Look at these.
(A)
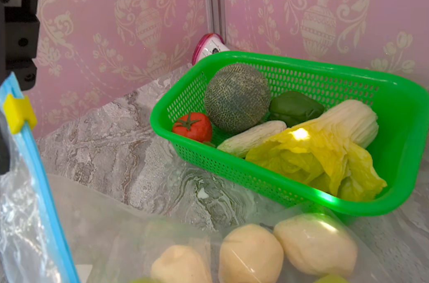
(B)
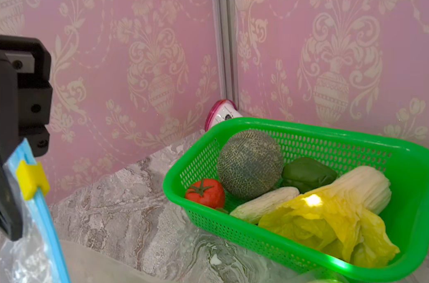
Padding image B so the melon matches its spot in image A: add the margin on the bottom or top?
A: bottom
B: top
A

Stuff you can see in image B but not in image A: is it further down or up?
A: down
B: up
B

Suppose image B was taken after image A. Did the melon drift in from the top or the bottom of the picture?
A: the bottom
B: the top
B

